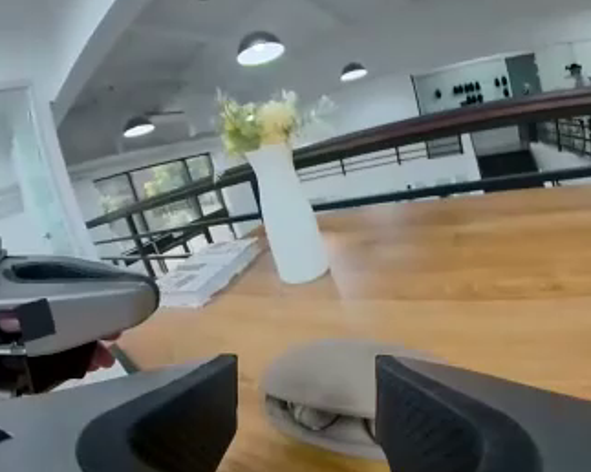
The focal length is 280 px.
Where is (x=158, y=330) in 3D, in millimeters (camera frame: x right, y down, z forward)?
(-242, 168, 456)

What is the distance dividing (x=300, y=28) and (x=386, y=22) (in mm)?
2001

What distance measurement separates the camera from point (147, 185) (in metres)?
6.228

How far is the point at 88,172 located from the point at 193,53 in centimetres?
300.0

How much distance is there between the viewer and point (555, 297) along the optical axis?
9.85 inches

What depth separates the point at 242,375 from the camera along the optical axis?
30.9 cm

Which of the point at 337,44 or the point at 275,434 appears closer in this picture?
the point at 275,434

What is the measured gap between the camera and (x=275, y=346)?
0.346 m

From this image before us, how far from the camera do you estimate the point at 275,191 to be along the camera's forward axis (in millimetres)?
445

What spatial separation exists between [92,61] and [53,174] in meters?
1.028

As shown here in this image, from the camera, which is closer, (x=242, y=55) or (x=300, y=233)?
(x=300, y=233)

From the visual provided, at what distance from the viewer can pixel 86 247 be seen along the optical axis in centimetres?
217.3

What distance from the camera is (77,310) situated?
12.3cm

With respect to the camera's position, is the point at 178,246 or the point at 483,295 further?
the point at 178,246

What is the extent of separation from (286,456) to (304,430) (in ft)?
0.094

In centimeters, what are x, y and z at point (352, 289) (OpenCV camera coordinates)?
(8.7, 8.4, 42.1)

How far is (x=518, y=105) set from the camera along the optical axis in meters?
0.578

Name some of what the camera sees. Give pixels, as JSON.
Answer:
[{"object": "case", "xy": [321, 390]}]
